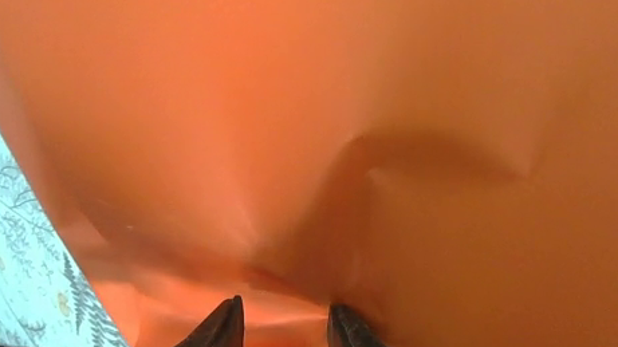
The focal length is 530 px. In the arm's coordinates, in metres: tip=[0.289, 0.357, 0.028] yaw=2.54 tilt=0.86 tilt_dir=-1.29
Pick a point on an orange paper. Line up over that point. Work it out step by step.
Orange paper: pixel (444, 131)
Where the gripper would land: (292, 310)
Gap right in the image ~ 0.041 m
Gap up in the image ~ 0.056 m
Image right, in the arm's axes = (cos(yaw), sin(yaw)) = (cos(2.54), sin(2.54)) = (-0.824, 0.566)
Image up, in the arm's axes = (-sin(yaw), cos(yaw)) = (-0.566, -0.824)
Move = gap right * image right + gap up * image up = 0.041 * (-0.824, 0.566) + 0.056 * (-0.566, -0.824) = (-0.065, -0.023) m
New position = tip + move = (0.289, 0.357) + (-0.065, -0.023) = (0.224, 0.334) m
Length of the move = sqrt((-0.065)**2 + (-0.023)**2) = 0.069 m
Lined up already (within 0.02 m)? 0.069 >= 0.02, so no
